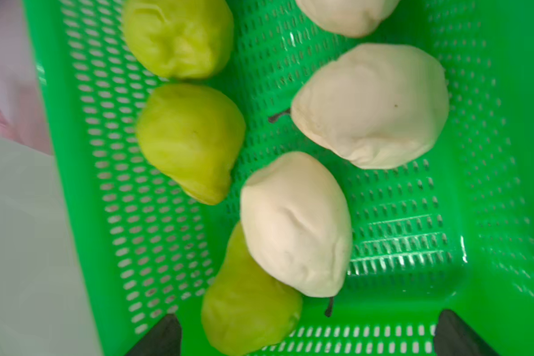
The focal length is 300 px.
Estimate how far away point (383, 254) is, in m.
0.217
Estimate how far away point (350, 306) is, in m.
0.225
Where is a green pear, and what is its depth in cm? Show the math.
Position in the image: (189, 122)
Opposite edges: (136, 125), (238, 154)
Apparent size = √((238 - 136)² + (154 - 125)²) = 106 px
Actual size ≈ 6.9 cm
Depth = focal length · actual size / apparent size = 300 · 6.9 / 106 = 19.5 cm
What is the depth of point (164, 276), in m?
0.226
